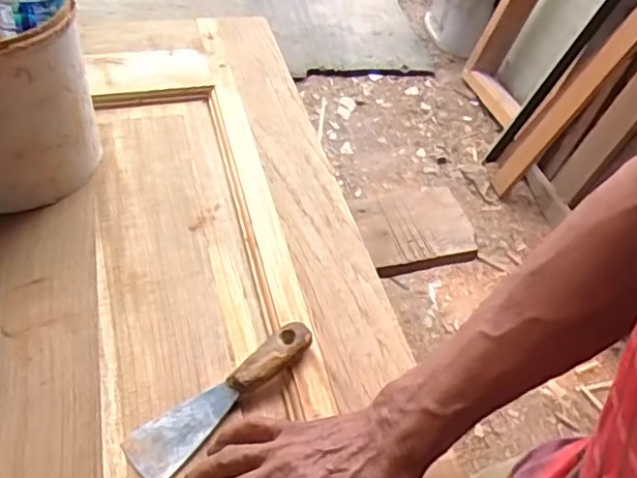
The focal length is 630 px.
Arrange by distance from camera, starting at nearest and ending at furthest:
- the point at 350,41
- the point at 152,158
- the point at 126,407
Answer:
the point at 126,407
the point at 152,158
the point at 350,41

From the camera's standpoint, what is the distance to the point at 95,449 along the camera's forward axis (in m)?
0.49

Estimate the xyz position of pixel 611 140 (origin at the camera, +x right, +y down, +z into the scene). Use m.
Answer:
(0.821, -0.277, 1.750)

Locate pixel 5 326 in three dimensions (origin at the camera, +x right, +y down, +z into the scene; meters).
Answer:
(-0.265, 0.073, 0.551)

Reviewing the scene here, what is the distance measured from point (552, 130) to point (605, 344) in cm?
152.3

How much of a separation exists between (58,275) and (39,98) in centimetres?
16.3

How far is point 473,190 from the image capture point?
1.95 metres

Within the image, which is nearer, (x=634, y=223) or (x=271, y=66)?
(x=634, y=223)

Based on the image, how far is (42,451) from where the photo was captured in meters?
0.48

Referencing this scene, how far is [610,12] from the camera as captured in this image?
165.3 centimetres

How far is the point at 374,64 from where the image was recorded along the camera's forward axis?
2363 millimetres

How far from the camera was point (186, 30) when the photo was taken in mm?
891

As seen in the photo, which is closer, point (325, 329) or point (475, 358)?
point (475, 358)

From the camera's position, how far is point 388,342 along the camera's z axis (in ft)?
1.84

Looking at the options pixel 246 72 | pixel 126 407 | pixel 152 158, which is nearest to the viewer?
pixel 126 407

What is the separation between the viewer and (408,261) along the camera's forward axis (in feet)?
2.21

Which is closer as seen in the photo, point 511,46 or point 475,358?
point 475,358

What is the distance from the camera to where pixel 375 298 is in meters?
0.59

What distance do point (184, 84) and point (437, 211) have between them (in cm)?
36.2

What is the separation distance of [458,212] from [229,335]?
0.31 meters

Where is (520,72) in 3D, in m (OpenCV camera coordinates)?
(0.724, -0.594, 2.220)

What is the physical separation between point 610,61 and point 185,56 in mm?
1277

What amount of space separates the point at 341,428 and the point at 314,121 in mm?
1745
